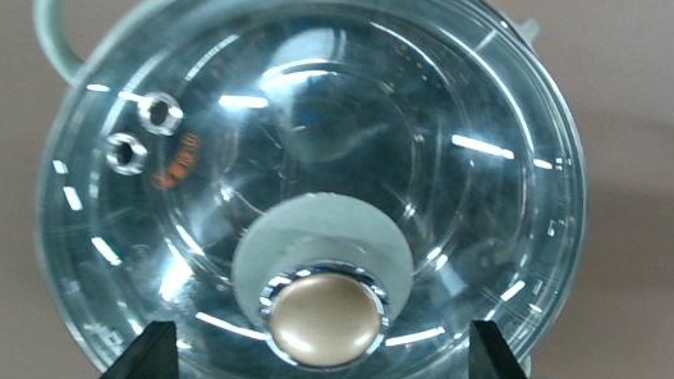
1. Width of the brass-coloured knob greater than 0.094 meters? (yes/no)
No
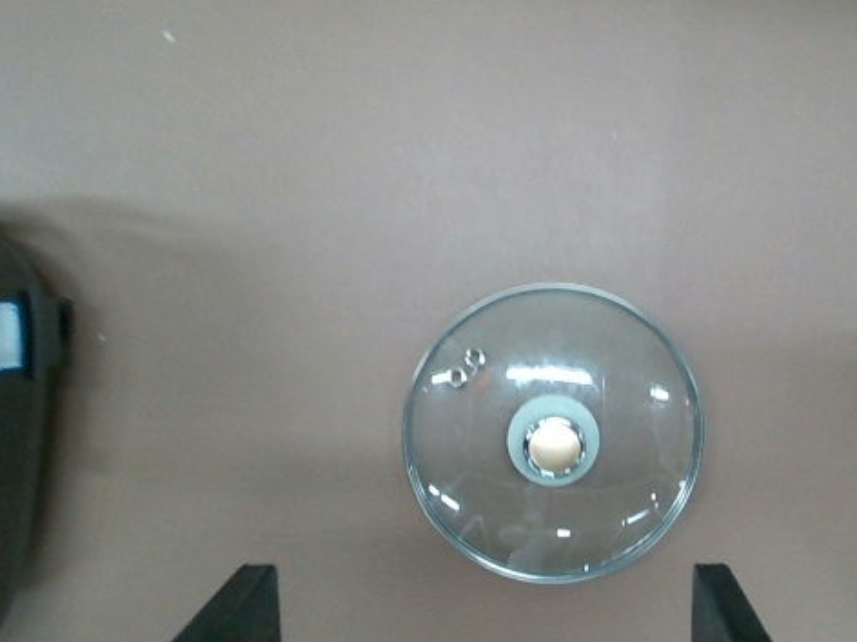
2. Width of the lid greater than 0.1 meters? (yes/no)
Yes
